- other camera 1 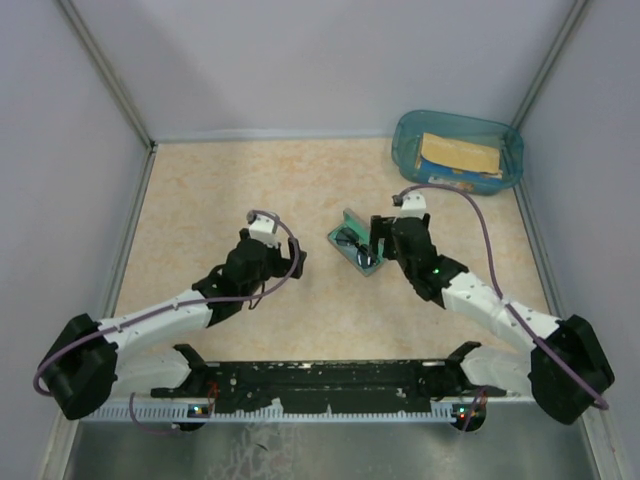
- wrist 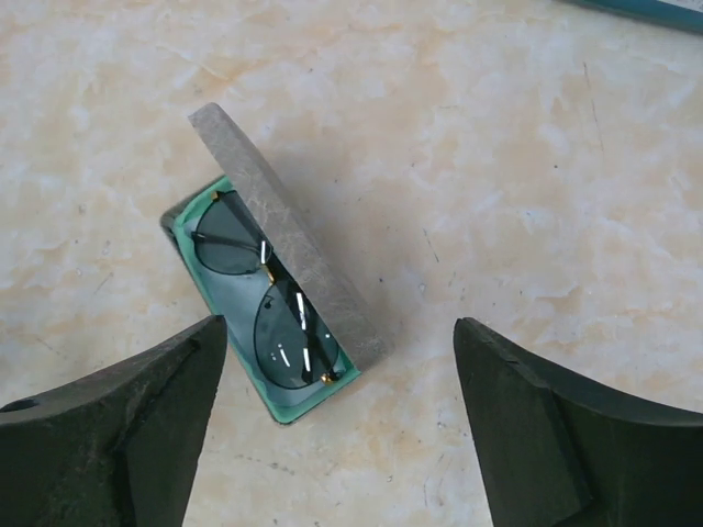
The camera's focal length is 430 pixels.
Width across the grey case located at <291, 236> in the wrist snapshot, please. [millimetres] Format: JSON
{"estimate_mm": 20}
